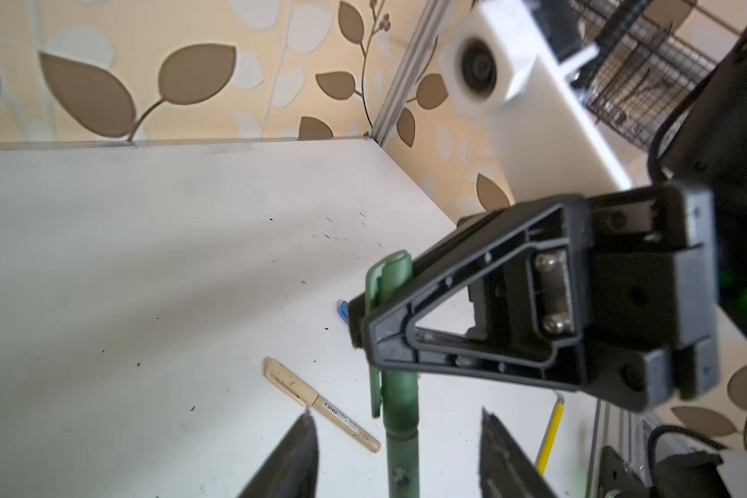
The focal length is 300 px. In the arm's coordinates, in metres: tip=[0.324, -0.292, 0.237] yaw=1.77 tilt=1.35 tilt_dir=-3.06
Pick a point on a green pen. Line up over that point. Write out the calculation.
Green pen: pixel (400, 458)
Where the gripper would land: (388, 441)
Error right in the image ≈ 0.007 m
Error up in the image ≈ -0.002 m
Image right, in the arm's axes = (cos(yaw), sin(yaw)) = (cos(1.77), sin(1.77)) = (-0.198, 0.980)
Image up, in the arm's axes = (-sin(yaw), cos(yaw)) = (-0.980, -0.198)
Move = error right · image right + error up · image up = 0.007 · (-0.198, 0.980) + (-0.002) · (-0.980, -0.198) = (0.001, 0.007) m
Target = tip + move = (0.324, -0.292) + (0.001, 0.007) = (0.325, -0.285) m
Distance to move = √(0.001² + 0.007²) = 0.007 m
Lined up already (within 0.02 m)? 0.007 < 0.02, so yes
